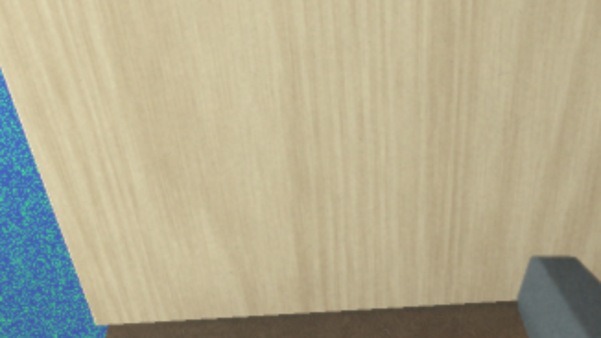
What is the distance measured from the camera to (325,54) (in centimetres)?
48.3

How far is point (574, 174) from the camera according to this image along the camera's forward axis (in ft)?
1.831

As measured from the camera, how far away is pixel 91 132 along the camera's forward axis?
0.515 metres

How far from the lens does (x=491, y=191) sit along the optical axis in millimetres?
565

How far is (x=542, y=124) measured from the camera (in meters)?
0.528

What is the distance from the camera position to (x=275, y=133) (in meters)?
0.523
